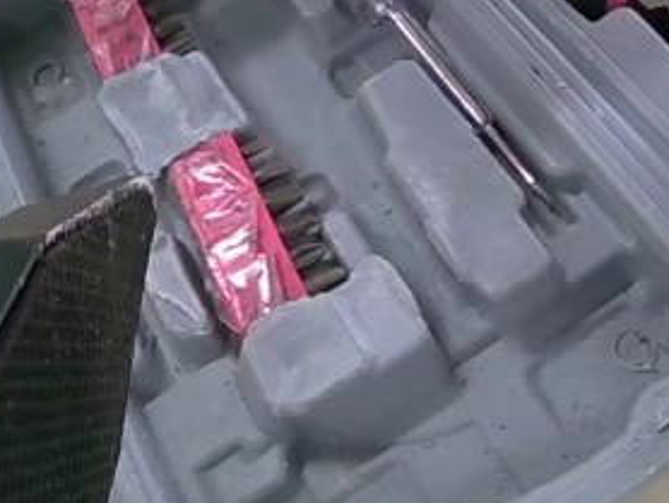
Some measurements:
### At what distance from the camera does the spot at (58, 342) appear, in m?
0.075 m.

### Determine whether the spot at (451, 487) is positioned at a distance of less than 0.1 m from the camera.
No.

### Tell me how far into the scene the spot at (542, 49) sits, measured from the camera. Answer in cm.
20.1 cm.

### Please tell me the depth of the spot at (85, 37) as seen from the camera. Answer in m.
0.233 m.

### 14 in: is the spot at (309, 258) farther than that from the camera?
No.

